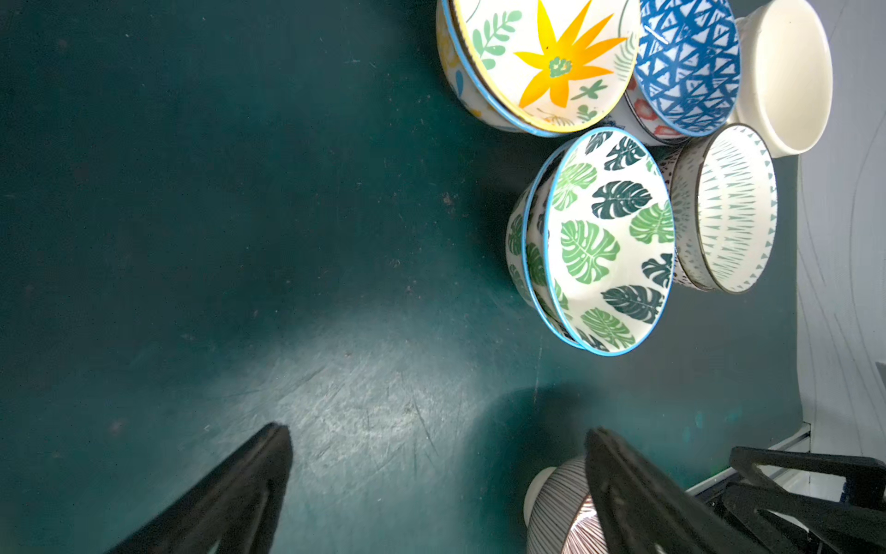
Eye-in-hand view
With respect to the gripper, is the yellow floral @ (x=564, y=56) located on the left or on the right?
Right, judging by the image.
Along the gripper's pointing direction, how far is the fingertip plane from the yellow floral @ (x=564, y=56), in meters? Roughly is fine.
Around 0.17m forward.
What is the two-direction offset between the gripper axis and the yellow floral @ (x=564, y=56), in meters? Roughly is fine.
Go 0.08m right and 0.11m up.
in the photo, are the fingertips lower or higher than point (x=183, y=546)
In the photo, the fingertips appear higher than point (x=183, y=546).
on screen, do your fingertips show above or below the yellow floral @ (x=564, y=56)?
The fingertips appear below the yellow floral @ (x=564, y=56) in the picture.
